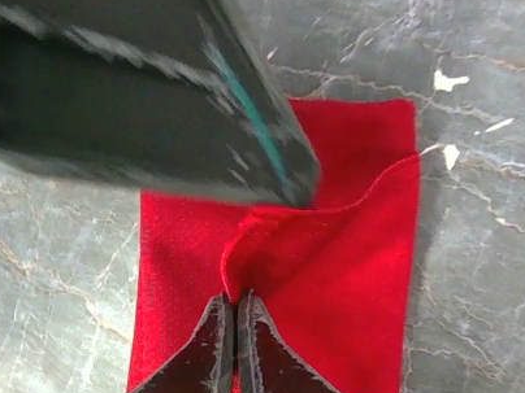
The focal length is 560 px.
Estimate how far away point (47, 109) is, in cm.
9.9
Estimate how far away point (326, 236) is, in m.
0.19
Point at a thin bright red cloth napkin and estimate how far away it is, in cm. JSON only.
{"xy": [321, 258], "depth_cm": 18.9}
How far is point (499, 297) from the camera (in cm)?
17.8
